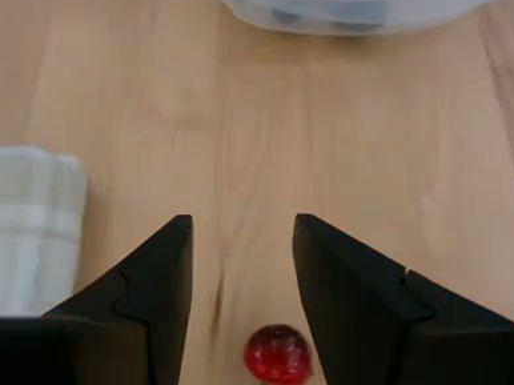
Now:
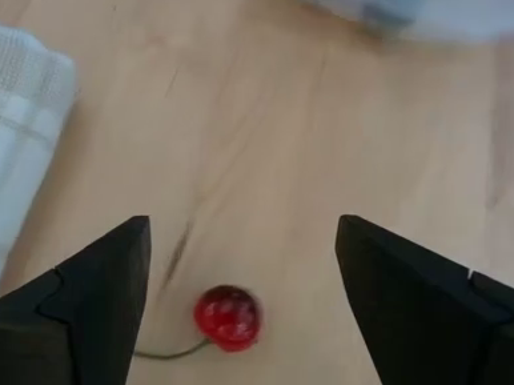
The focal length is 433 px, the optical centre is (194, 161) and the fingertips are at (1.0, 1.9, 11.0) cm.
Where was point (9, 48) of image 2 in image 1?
[19, 164]
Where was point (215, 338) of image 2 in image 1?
[270, 381]
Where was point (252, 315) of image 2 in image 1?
[300, 349]
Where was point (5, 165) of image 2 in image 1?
[39, 270]
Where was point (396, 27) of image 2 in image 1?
[369, 31]
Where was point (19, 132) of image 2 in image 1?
[43, 236]
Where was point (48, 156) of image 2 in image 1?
[75, 249]
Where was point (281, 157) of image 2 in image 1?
[293, 184]
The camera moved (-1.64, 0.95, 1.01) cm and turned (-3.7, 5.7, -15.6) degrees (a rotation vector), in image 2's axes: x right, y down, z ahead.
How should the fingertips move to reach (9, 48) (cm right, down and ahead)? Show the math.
Match in image 1: (19, 164)
Lens distortion: small
Corrected for the turn = (19, 164) rotated by (3.7, -5.7, 15.6) degrees = (-24, 80)
Shift in x = -24 − 9 = -33 px
Pixels from centre = -24 − 194 = -218 px
Depth = (focal length × move right − pixels from centre × move ahead) ÷ shift = (433 × (-1.64) − (-218) × 1.01) ÷ (-33) = (-710.12 − (-220.18)) ÷ (-33) = -489.94 ÷ (-33) = 14.8 cm
Right of the camera = (x − centre x) × depth ÷ focal length = (9 − 194) × 14.8 ÷ 433 = -6.3 cm
Down from the camera = (y − centre y) × depth ÷ focal length = (48 − 161) × 14.8 ÷ 433 = -3.9 cm
Offset = (right, down, depth) − fingertips = (-6.3, -3.9, 14.8) − (1.0, 1.9, 11.0) = (-7.3, -5.8, 3.8) cm
If I closed now, would that point be between the fingertips? no
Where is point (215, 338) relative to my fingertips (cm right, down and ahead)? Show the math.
Match in image 1: (270, 381)
Lens distortion: small
Corrected for the turn = (270, 381) rotated by (3.7, -5.7, 15.6) degrees = (169, 352)
Shift in x = 169 − 215 = -46 px
Pixels from centre = 169 − 194 = -25 px
Depth = (focal length × move right − pixels from centre × move ahead) ÷ shift = (433 × (-1.64) − (-25) × 1.01) ÷ (-46) = (-710.12 − (-25.25)) ÷ (-46) = -684.87 ÷ (-46) = 14.9 cm
Right of the camera = (x − centre x) × depth ÷ focal length = (215 − 194) × 14.9 ÷ 433 = 0.7 cm
Down from the camera = (y − centre y) × depth ÷ focal length = (338 − 161) × 14.9 ÷ 433 = 6.1 cm
Offset = (right, down, depth) − fingertips = (0.7, 6.1, 14.9) − (1.0, 1.9, 11.0) = (-0.3, 4.2, 3.9) cm
If I closed now, would that point be between the fingertips? no
